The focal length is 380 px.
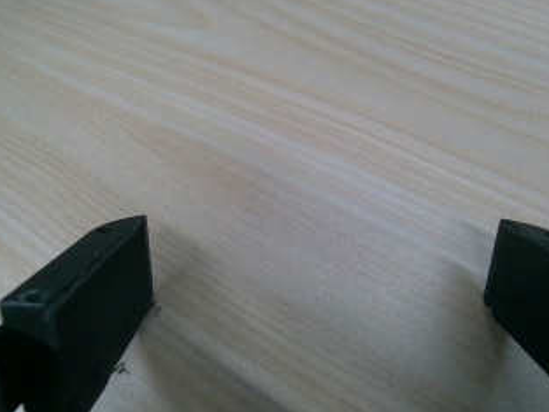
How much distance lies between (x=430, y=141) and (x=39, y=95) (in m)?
0.137

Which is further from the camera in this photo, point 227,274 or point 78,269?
point 227,274

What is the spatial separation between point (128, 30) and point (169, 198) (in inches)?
3.16

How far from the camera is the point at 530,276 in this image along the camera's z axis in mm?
72

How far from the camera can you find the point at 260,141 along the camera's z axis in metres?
0.126

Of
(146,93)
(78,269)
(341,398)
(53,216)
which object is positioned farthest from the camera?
(146,93)

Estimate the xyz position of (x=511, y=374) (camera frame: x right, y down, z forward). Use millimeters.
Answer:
(60, 42, 95)

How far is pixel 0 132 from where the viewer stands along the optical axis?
0.127 m

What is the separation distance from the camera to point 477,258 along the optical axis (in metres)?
0.109

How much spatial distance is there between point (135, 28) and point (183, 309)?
11.4 centimetres

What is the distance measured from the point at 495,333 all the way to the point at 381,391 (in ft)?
0.114

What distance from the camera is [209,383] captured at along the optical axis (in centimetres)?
9.3

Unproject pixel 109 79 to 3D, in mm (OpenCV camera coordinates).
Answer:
(-60, -46, 139)

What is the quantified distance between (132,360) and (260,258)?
41mm

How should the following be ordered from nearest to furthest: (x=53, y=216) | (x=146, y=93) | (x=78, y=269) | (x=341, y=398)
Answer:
1. (x=78, y=269)
2. (x=341, y=398)
3. (x=53, y=216)
4. (x=146, y=93)

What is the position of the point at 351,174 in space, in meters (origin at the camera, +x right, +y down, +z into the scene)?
(0.024, -0.010, 0.121)

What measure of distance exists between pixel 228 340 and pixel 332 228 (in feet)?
0.140

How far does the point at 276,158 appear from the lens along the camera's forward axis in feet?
0.404

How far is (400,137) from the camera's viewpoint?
0.128 meters

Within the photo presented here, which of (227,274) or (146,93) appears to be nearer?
(227,274)

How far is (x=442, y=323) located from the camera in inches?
3.95

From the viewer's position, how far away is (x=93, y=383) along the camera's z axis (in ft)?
0.210
